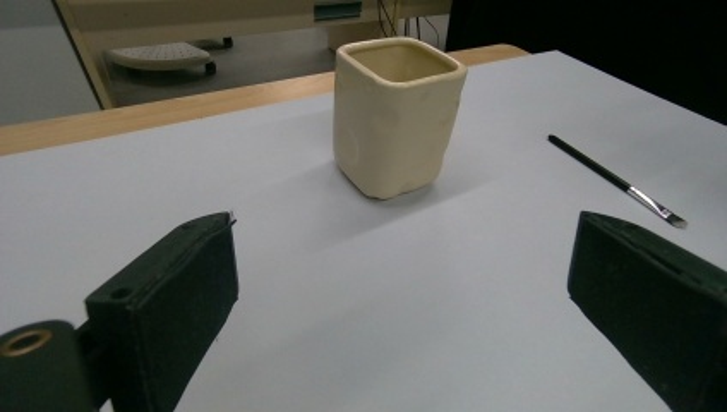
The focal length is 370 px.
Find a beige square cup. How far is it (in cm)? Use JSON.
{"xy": [402, 107], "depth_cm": 25.6}
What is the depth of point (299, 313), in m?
0.24
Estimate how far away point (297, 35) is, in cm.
229.4
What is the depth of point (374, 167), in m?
0.29
